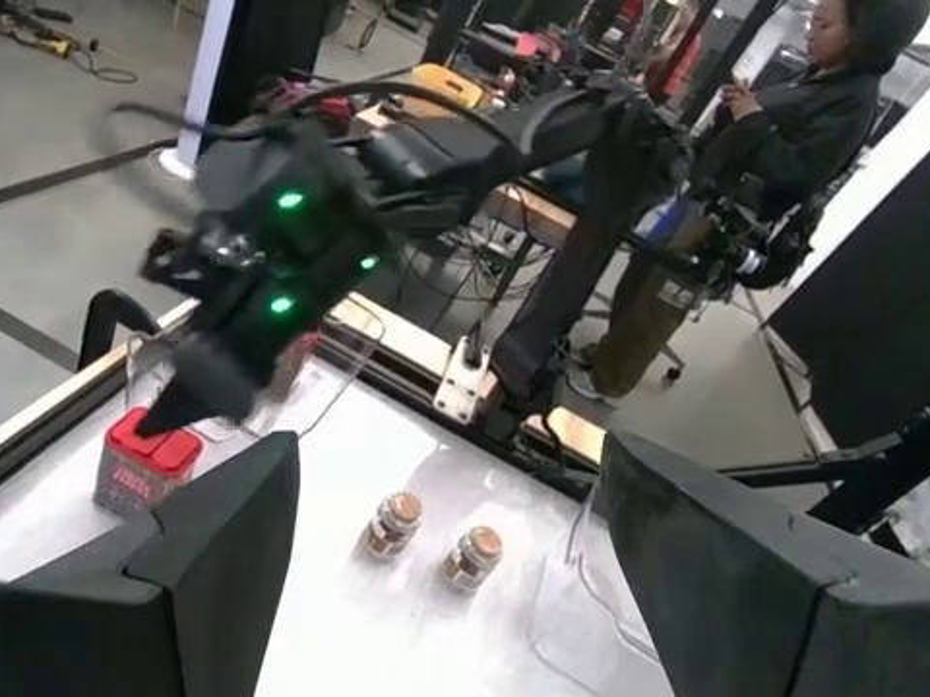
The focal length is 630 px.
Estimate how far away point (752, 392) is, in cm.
335.5
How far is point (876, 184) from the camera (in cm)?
360.7
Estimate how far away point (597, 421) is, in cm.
254.6
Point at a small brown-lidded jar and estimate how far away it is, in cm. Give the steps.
Pixel: (398, 519)
Edge pixels: (374, 555), (412, 494)
Span in the image = sqrt((412 - 374)^2 + (555 - 494)^2) = 72 px
Real span: about 6.9 cm
Distance from the camera = focal length * real span / span in the image = 630 * 6.9 / 72 = 60.4 cm
